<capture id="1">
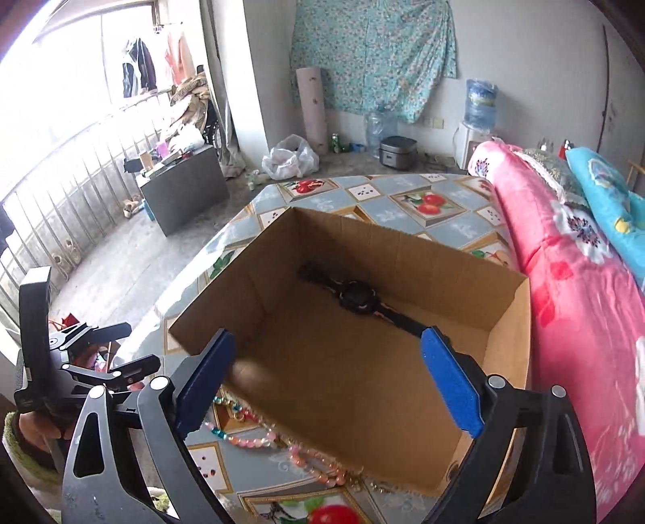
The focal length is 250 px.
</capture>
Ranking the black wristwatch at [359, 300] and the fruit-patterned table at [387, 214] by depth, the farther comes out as the fruit-patterned table.
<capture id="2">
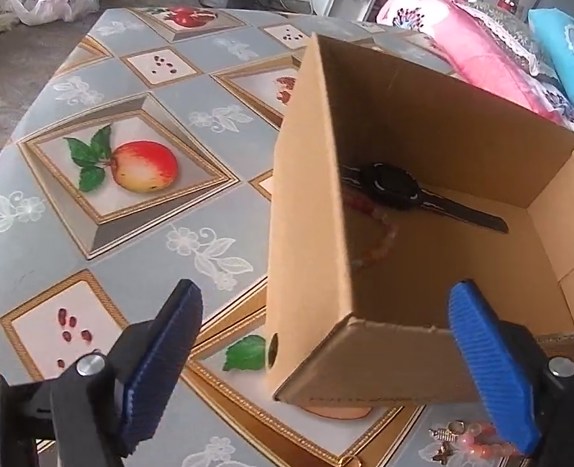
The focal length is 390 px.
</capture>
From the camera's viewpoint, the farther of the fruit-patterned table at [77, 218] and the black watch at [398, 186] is the black watch.
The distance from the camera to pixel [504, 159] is 13.2 inches.
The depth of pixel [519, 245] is 13.5 inches.
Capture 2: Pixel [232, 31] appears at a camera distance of 17.6 inches.
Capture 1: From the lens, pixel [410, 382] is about 10.0 inches away.
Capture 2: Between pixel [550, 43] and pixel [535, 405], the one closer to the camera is pixel [535, 405].
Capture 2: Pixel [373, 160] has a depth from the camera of 13.3 inches.
